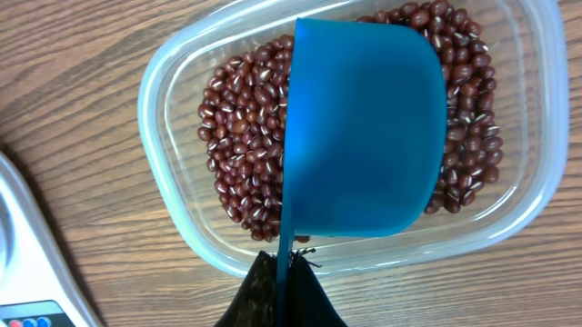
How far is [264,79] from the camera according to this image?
0.461ft

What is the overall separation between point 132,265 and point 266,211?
0.517 ft

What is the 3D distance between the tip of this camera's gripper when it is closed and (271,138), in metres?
0.067

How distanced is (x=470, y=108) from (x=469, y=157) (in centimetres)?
2.2

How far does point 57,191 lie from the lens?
224mm

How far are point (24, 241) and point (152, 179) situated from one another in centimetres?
10.5

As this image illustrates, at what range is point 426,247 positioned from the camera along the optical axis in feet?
0.655

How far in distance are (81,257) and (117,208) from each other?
0.063 m

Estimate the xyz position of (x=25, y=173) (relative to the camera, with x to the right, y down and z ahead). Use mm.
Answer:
(-200, 8, 222)

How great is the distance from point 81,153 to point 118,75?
67 millimetres

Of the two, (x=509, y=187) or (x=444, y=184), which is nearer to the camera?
(x=444, y=184)

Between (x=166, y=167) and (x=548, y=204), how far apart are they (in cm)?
22.3

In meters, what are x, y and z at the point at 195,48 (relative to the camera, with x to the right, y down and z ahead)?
(-0.057, -0.069, 0.178)

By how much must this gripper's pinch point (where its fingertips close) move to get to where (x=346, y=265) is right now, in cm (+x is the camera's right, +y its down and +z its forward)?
(4.1, 3.9, 11.4)

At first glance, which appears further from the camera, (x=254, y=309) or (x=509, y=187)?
(x=509, y=187)

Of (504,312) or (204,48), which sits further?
(504,312)

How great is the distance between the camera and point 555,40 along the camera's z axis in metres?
0.155

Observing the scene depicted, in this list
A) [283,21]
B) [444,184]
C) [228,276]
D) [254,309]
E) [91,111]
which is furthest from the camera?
[228,276]

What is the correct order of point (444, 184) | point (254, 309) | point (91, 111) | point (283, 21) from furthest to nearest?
point (91, 111) → point (283, 21) → point (444, 184) → point (254, 309)

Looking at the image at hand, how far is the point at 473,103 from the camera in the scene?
0.431ft

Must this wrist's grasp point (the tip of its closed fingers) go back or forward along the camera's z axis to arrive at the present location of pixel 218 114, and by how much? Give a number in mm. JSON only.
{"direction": "forward", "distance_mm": 50}

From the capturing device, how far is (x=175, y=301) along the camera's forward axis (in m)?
0.241

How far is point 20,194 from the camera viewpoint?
0.208 meters

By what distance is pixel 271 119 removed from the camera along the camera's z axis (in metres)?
0.141

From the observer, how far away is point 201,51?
0.179 meters

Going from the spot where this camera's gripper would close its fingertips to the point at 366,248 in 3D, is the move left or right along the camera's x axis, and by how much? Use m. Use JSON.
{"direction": "right", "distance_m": 0.055}

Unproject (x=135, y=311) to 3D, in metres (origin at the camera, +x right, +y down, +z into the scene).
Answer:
(-0.131, 0.128, 0.250)
